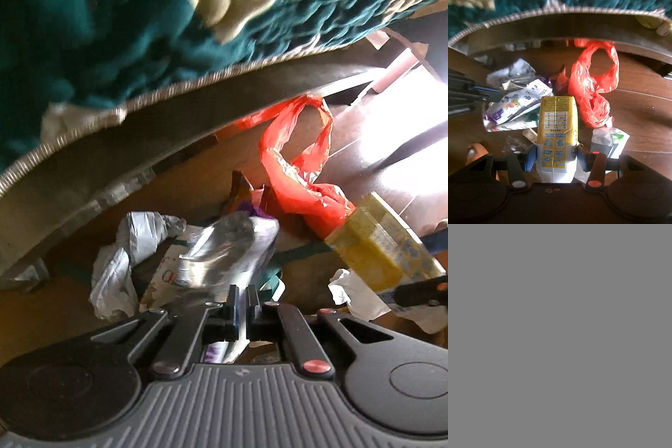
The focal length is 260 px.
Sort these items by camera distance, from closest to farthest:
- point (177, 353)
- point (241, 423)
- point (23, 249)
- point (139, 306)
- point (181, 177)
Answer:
point (241, 423) < point (177, 353) < point (23, 249) < point (139, 306) < point (181, 177)

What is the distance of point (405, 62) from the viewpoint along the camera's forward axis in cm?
27.5

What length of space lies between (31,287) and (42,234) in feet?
0.372

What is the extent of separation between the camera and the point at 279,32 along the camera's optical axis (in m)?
0.093

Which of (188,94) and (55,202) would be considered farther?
(188,94)

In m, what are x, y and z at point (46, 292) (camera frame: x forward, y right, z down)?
(0.255, -0.222, 0.083)

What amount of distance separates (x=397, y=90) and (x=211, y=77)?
0.564 meters

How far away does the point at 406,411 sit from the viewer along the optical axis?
0.035m

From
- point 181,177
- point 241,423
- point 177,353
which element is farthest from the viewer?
point 181,177

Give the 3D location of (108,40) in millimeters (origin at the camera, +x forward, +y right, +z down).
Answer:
(54, -34, -52)

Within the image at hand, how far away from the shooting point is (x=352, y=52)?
271 millimetres

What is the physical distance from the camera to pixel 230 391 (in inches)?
2.02

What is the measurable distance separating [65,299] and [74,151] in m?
0.183

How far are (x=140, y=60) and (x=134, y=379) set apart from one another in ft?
0.311

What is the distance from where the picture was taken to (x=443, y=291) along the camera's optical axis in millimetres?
111

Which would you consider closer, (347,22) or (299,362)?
(299,362)

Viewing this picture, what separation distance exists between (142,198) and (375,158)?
36.9cm

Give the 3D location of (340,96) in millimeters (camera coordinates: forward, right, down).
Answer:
(380, 201, -227)

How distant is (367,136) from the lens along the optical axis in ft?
1.245

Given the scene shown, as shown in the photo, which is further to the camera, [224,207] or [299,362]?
[224,207]

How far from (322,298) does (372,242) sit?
167 mm

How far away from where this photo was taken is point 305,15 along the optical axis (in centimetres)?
8.6

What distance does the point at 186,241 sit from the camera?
26.8cm
